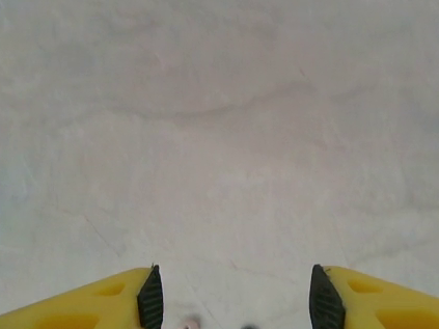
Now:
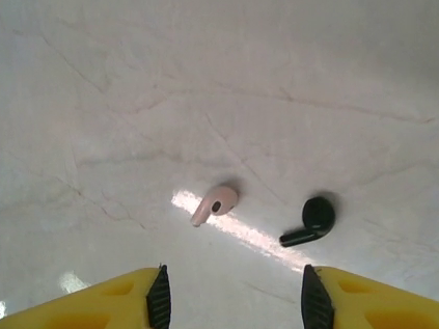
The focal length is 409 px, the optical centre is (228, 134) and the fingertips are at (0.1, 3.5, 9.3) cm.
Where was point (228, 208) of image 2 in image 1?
out of view
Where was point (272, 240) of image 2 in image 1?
out of view
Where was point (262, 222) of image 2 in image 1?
out of view
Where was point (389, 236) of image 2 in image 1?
out of view
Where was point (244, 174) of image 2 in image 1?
[203, 313]
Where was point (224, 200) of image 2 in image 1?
[190, 326]
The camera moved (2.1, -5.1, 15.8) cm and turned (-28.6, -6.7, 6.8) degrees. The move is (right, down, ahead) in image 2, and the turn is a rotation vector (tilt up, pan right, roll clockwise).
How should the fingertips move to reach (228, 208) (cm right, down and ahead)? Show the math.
In image 1: out of view, so can't triangulate
Depth by eye ≈ 20.5 cm
Right of the camera = (x - centre x) · depth / focal length = (228 - 228) · 20.5 / 409 = 0.0 cm
Down from the camera = (y - centre y) · depth / focal length = (208 - 134) · 20.5 / 409 = 3.7 cm
Offset = (right, down, depth) - fingertips = (0.0, 3.7, 20.5) - (0.1, 3.5, 9.3) = (-0.1, 0.2, 11.2) cm
Between the fingers? no
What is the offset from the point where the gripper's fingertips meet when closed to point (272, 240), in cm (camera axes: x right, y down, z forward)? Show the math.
In image 1: out of view, so can't triangulate
Depth by eye ≈ 20.3 cm
Right of the camera = (x - centre x) · depth / focal length = (272 - 228) · 20.3 / 409 = 2.2 cm
Down from the camera = (y - centre y) · depth / focal length = (240 - 134) · 20.3 / 409 = 5.3 cm
Offset = (right, down, depth) - fingertips = (2.2, 5.3, 20.3) - (0.1, 3.5, 9.3) = (2.1, 1.8, 11.0) cm
Between the fingers? no
